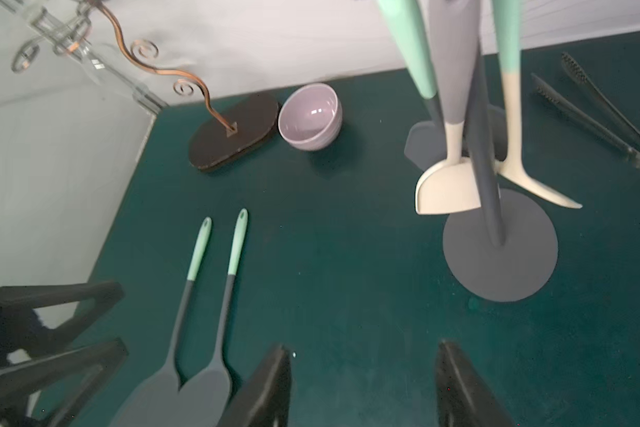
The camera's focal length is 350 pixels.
[INFO] left-right and up-down from the gripper axis to the cream-headed utensil seen at (506, 22): right: 79 mm, up: 67 mm
[INFO] the cream-bladed spatula seen at (454, 49) depth value: 182 mm
[INFO] the cream-headed utensil seen at (506, 22) forward offset from the gripper tips along the tool axis: 141 mm
[INFO] side shift to align with the cream-bladed spatula seen at (454, 49): right: 49 mm
